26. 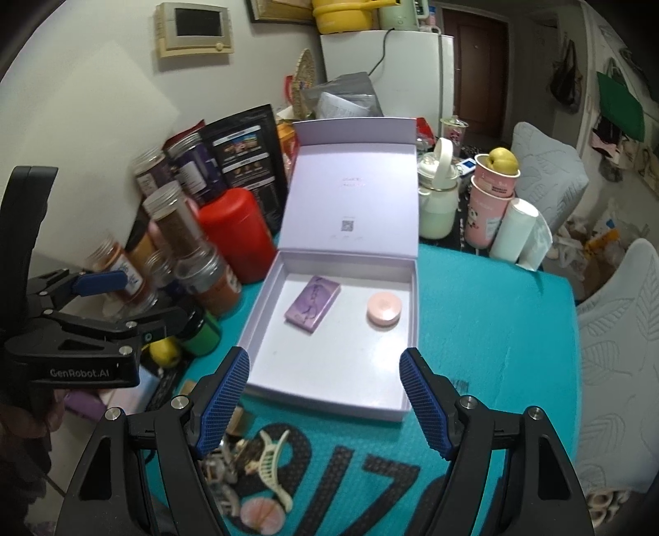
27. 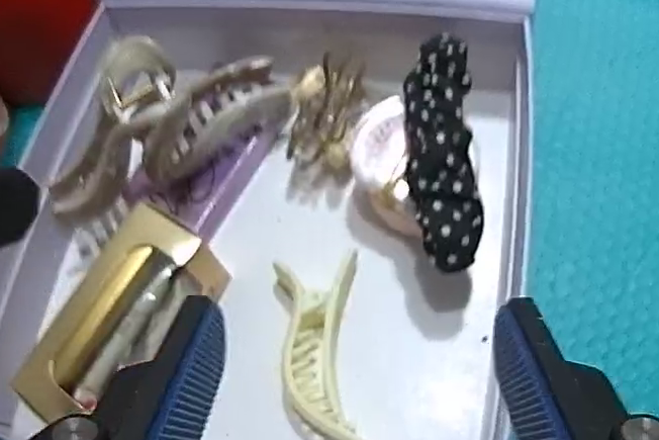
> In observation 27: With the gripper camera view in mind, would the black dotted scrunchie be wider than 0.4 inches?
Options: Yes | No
Yes
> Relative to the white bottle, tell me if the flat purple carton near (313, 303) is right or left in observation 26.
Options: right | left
left
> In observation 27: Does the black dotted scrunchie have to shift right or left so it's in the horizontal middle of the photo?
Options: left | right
left
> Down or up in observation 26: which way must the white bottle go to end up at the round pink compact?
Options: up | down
down
